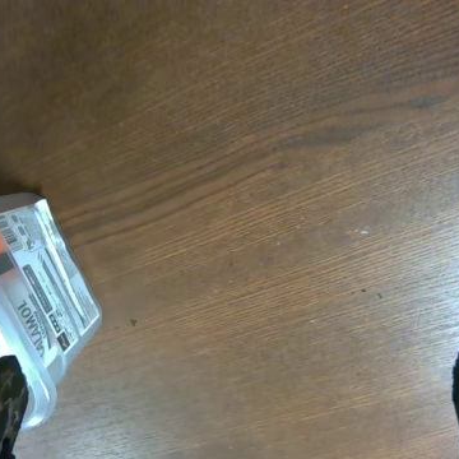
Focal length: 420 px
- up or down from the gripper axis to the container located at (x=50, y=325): down
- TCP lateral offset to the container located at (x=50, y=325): 10.1 centimeters left
